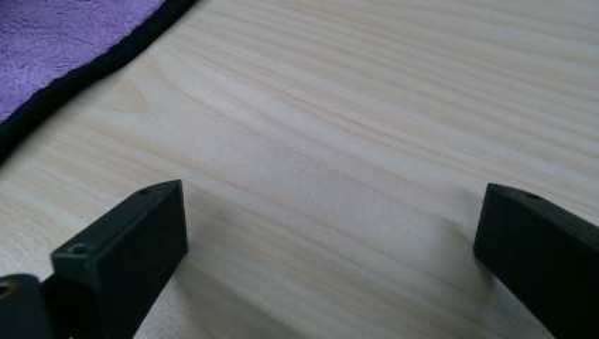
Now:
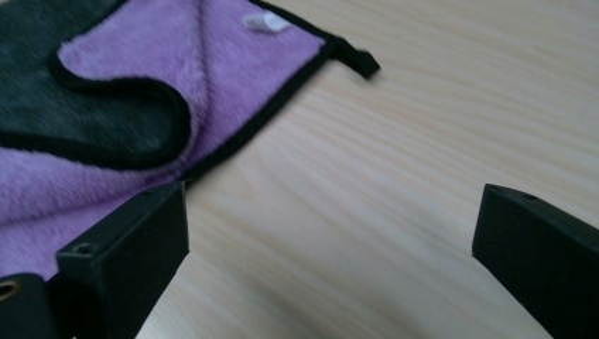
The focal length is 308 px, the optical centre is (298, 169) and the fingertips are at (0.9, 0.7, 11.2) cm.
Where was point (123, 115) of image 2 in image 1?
out of view
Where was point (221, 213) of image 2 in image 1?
[107, 131]
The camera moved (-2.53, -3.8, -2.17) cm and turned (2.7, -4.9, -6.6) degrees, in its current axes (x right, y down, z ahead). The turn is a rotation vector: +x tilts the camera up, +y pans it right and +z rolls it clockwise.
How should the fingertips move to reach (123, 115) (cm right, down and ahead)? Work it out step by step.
Same point in image 1: out of view, so can't triangulate
Depth ≈ 15.8 cm
Right of the camera = (x − centre x) × depth / focal length = (123 − 298) × 15.8 / 308 = -9.0 cm
Down from the camera = (y − centre y) × depth / focal length = (115 − 169) × 15.8 / 308 = -2.8 cm
From the fingertips = (right, down, depth) − fingertips = (-9.0, -2.8, 15.8) − (0.9, 0.7, 11.2) = (-9.9, -3.5, 4.6) cm
Is that point where the fingertips would close? no
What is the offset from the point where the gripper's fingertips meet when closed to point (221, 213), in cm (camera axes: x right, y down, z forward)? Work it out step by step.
Same point in image 1: (107, 131)
Lens distortion: small
Without the rotation = (107, 131) rotated by (-2.7, 4.9, 6.6) degrees = (147, 128)
Disparity in y = 128 − 213 = -85 px
Pixels from centre = 128 − 169 = -41 px
Depth = (focal length × move down − pixels from centre × move ahead) / disparity = (308 × (-3.8) − (-41) × (-2.17)) / (-85) = (-1170.4 − 88.97) / (-85) = -1259.37 / (-85) = 14.8 cm
Right of the camera = (x − centre x) × depth / focal length = (221 − 298) × 14.8 / 308 = -3.7 cm
Down from the camera = (y − centre y) × depth / focal length = (213 − 169) × 14.8 / 308 = 2.1 cm
From the fingertips = (right, down, depth) − fingertips = (-3.7, 2.1, 14.8) − (0.9, 0.7, 11.2) = (-4.6, 1.4, 3.6) cm
Is that point where the fingertips would close? no
